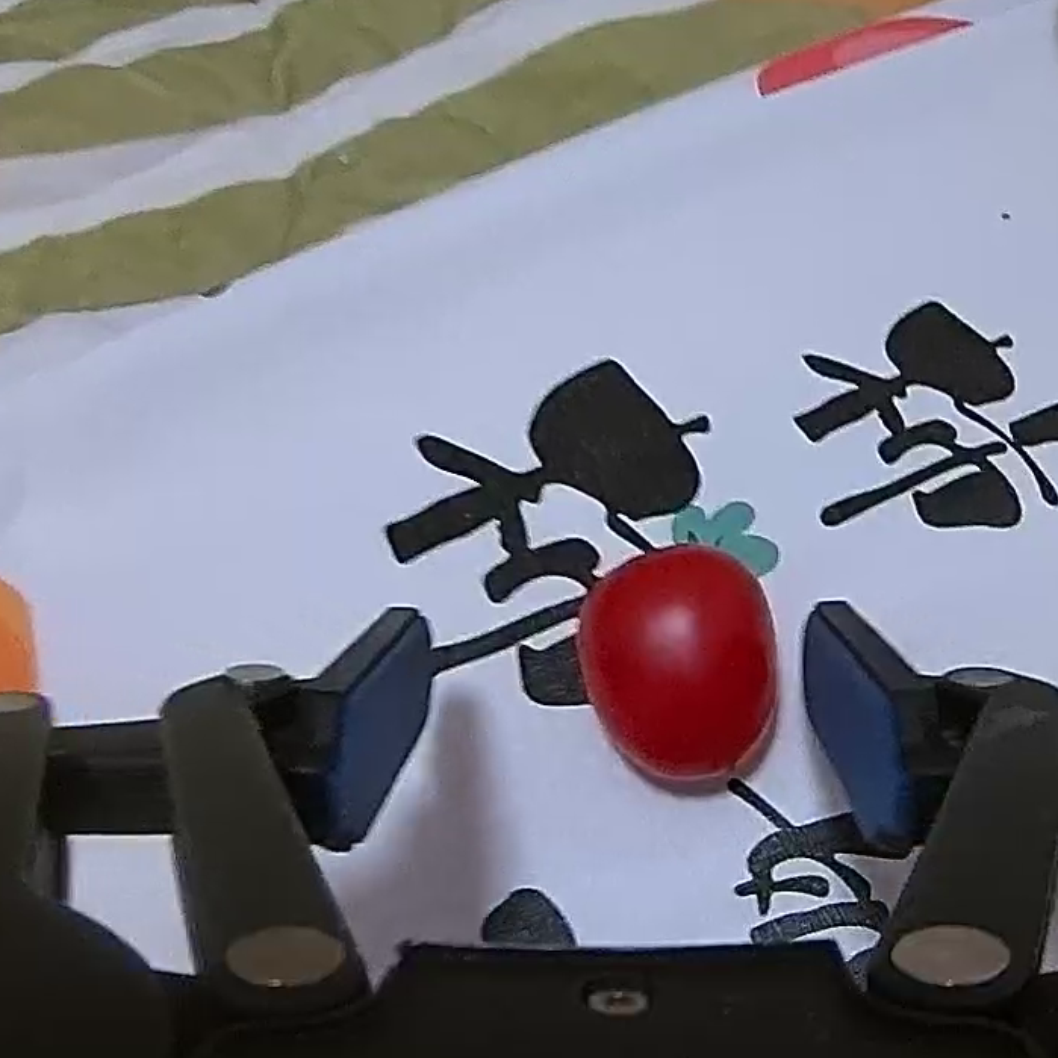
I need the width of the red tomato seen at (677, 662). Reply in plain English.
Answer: The red tomato seen at (677, 662) is approximately 2.9 cm in width.
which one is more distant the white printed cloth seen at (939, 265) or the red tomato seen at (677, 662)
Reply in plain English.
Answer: From the camera's viewpoint, the farther of the white printed cloth seen at (939, 265) and the red tomato seen at (677, 662) is the white printed cloth.
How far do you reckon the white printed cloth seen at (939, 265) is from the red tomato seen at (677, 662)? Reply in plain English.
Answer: Measured in 3D, the distance from the white printed cloth seen at (939, 265) to the red tomato seen at (677, 662) is 11.2 cm.
